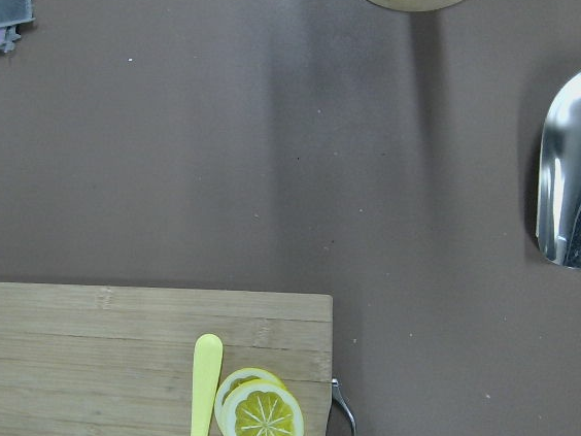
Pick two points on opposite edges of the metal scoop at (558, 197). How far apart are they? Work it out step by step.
Actual size ≈ 12.2 cm
Opposite edges: (558, 94), (558, 263)
Size in the image = 263 - 94 = 169 px
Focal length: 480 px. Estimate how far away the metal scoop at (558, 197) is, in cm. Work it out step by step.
Depth = focal length × actual size / size in the image = 480 × 12.2 / 169 = 34.7 cm
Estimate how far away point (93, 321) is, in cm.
39.8
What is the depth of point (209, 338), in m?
0.38
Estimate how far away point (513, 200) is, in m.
0.37
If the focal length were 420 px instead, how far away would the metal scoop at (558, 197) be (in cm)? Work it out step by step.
Depth = focal length × actual size / size in the image = 420 × 12.2 / 169 = 30.3 cm
